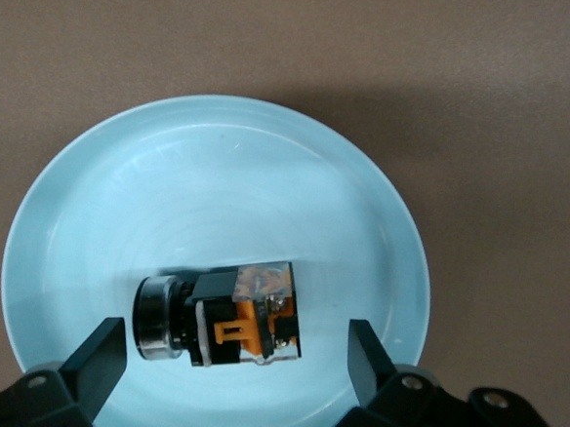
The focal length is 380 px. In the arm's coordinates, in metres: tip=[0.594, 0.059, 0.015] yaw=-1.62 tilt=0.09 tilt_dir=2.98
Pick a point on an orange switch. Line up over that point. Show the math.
Orange switch: at (228, 315)
Going straight down, the gripper lands at: (237, 340)
Gap right in the picture ~ -0.001 m
Gap up in the picture ~ 0.020 m
Picture right, in the arm's axes = (cos(yaw), sin(yaw)) = (cos(-1.62), sin(-1.62)) = (-0.049, -0.999)
Picture up, in the arm's axes = (-sin(yaw), cos(yaw)) = (0.999, -0.049)
Move = gap right * picture right + gap up * picture up = -0.001 * (-0.049, -0.999) + 0.020 * (0.999, -0.049) = (0.020, 0.000) m
Goal = tip + move = (0.594, 0.059) + (0.020, 0.000) = (0.614, 0.059) m
Distance to move = sqrt(0.020**2 + 0.000**2) = 0.02000 m
Lined up already (within 0.02 m)? 0.02000 >= 0.02, so no
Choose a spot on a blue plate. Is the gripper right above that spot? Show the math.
Blue plate: at (53, 203)
Going straight down, the gripper lands at: (237, 340)
Gap right in the picture ~ -0.076 m
Gap up in the picture ~ 0.061 m
Picture right, in the arm's axes = (cos(yaw), sin(yaw)) = (cos(-1.62), sin(-1.62)) = (-0.049, -0.999)
Picture up, in the arm's axes = (-sin(yaw), cos(yaw)) = (0.999, -0.049)
Move = gap right * picture right + gap up * picture up = -0.076 * (-0.049, -0.999) + 0.061 * (0.999, -0.049) = (0.065, 0.073) m
Goal = tip + move = (0.594, 0.059) + (0.065, 0.073) = (0.659, 0.132) m
Distance to move = sqrt(0.065**2 + 0.073**2) = 0.098 m
Lined up (within 0.02 m)? 0.098 >= 0.02, so no
